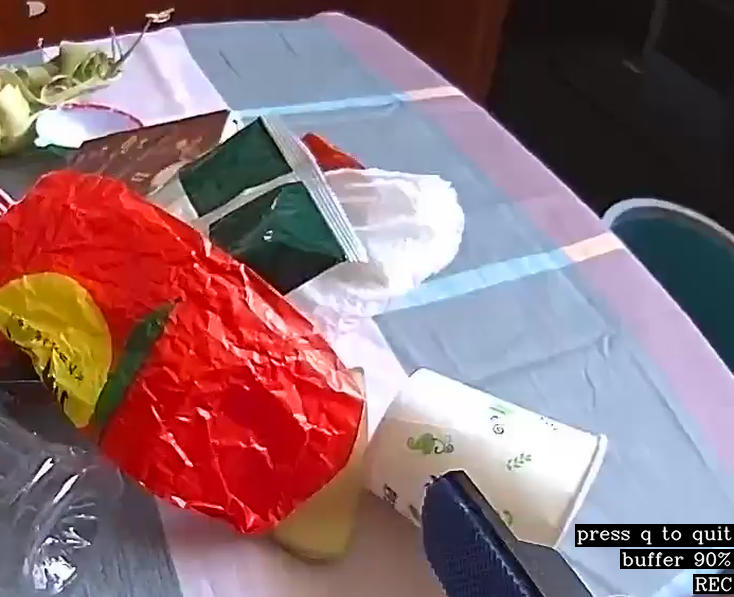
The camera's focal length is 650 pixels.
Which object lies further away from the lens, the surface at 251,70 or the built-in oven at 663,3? The built-in oven at 663,3
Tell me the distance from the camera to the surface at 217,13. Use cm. 138.0 cm
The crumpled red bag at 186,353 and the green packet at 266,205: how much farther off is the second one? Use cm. 4.5 cm
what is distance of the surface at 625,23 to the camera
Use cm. 91.8 cm
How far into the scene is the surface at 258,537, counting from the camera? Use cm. 24.5 cm
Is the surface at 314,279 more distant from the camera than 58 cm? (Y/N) N
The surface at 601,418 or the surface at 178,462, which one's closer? The surface at 178,462
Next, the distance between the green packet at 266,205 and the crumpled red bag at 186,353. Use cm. 7.5 cm
